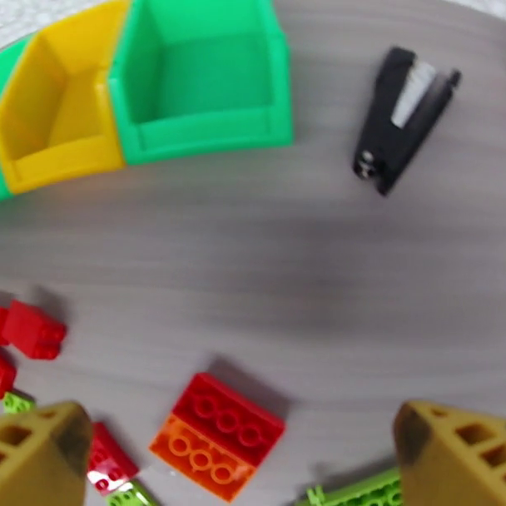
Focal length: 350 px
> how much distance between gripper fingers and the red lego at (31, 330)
20.0 centimetres
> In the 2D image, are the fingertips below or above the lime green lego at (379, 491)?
above
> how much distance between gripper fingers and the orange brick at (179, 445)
13.0 centimetres
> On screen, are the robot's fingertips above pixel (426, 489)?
yes
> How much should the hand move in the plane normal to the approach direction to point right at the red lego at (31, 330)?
15.9 centimetres left; 6.1 centimetres down
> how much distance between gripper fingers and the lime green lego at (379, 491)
14.8 centimetres
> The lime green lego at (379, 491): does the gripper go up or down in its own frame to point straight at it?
down
